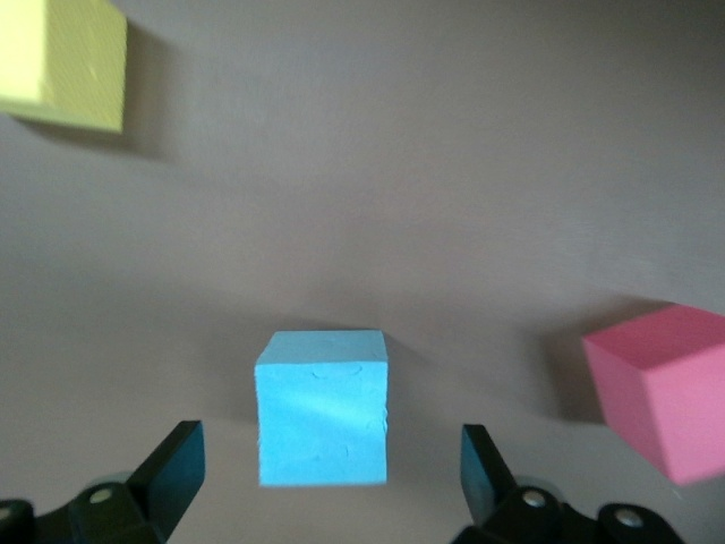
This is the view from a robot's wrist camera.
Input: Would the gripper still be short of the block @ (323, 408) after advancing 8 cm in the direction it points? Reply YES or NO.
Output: NO
